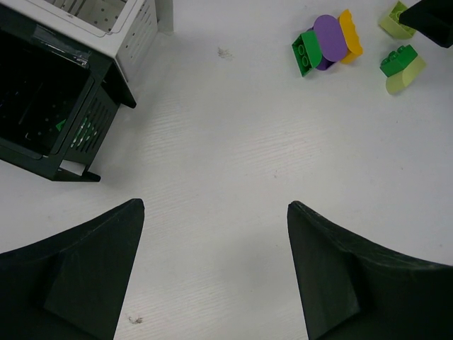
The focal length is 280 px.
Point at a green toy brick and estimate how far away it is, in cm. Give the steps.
Pixel: (400, 58)
Edges: (390, 52), (405, 67)
Span in the image = √((405 − 390)² + (67 − 52)²) = 21 px
Physical span ≈ 3.0 cm
Depth = focal length × physical span / span in the image = 280 × 3.0 / 21 = 40.0 cm
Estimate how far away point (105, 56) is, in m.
0.22
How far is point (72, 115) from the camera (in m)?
0.21
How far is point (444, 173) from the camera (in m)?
0.41
